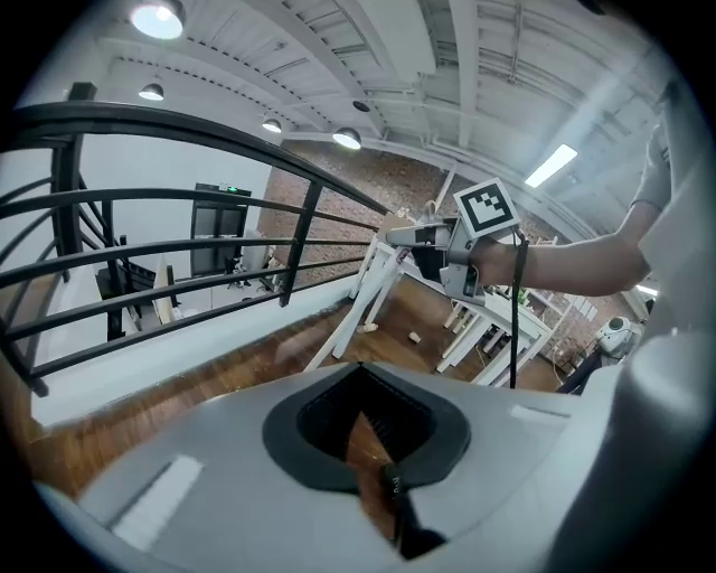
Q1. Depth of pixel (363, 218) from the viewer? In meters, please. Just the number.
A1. 3.955

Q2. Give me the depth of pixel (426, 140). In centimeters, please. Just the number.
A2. 261.4

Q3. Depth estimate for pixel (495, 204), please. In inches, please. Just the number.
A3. 6.4

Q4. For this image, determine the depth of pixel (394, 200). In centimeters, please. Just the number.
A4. 356.9

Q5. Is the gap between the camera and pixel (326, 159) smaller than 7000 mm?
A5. yes

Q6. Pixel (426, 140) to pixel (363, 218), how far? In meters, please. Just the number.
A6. 2.204

